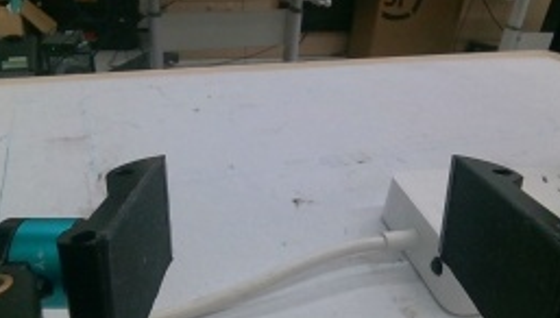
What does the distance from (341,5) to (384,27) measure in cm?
29.2

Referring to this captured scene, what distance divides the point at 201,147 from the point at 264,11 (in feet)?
5.877

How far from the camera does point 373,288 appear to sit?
0.233 metres

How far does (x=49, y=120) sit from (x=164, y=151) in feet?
0.347

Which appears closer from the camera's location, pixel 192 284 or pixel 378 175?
pixel 192 284

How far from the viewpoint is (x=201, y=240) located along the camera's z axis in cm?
25.6

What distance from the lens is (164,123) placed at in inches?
15.10

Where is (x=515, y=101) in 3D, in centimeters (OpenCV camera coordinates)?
(24.0, -5.9, 49.3)

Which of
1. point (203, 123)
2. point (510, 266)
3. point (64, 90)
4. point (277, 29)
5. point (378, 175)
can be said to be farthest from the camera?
point (277, 29)

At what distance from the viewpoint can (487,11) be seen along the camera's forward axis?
2794mm

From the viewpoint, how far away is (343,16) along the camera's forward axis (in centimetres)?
281.1

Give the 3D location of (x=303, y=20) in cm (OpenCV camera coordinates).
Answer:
(13.1, -77.2, 269.8)

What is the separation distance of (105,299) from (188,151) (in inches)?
10.91

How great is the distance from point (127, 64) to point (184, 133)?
2174 millimetres

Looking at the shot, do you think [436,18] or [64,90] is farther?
[436,18]

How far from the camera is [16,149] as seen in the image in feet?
1.073

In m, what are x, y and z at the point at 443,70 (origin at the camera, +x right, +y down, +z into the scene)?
(0.192, -0.104, 0.570)

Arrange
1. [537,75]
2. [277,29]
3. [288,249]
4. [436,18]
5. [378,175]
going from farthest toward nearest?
[436,18]
[277,29]
[537,75]
[378,175]
[288,249]

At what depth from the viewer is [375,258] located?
25.4 centimetres

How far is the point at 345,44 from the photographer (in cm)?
289.8

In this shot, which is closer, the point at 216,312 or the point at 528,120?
the point at 216,312

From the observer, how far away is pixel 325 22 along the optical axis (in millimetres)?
2775

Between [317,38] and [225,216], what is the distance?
263.0cm
